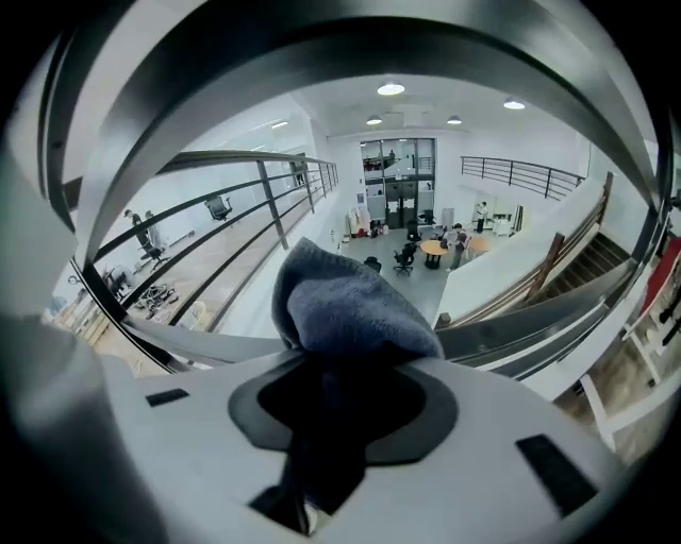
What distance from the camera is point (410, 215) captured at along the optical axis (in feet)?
25.844

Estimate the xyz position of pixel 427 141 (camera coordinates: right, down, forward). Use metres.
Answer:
(4.067, -6.031, 5.942)

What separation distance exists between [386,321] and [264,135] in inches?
227.94

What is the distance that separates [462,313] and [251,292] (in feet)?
10.148

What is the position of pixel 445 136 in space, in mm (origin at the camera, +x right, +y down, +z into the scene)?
(4714, -6013, 5319)

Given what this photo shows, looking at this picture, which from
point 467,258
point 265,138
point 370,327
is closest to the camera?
point 370,327

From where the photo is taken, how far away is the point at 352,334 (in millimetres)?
97

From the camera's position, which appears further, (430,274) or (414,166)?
(414,166)

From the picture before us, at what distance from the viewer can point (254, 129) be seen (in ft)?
11.579

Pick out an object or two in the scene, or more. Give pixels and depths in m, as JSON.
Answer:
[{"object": "blue-grey cloth", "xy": [350, 309], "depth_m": 0.097}]

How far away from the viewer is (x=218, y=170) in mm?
4054

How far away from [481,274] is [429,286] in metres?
2.939

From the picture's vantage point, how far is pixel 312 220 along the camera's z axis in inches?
91.55

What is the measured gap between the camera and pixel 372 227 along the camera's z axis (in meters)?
8.194

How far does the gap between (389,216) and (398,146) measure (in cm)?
351.5

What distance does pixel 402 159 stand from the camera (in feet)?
21.669

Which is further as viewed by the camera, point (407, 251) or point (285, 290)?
point (407, 251)

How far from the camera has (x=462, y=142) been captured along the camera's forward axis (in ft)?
17.061
